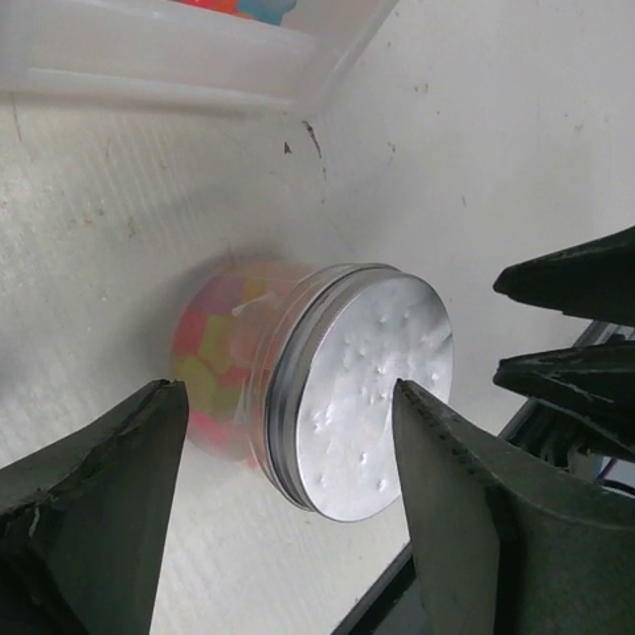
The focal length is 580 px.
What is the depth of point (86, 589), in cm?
8.2
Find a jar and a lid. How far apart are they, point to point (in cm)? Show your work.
Jar: pixel (302, 336), depth ≈ 16.6 cm
Lid: pixel (372, 338), depth ≈ 18.0 cm
Gap in the image plane ≈ 2.2 cm
Depth gap = 18.0 - 16.6 = 1.4 cm
Total distance = √(gap in the image plane² + depth gap²) = √(2.2² + 1.4²) = 2.6 cm
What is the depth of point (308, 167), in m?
0.251
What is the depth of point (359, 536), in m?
0.308
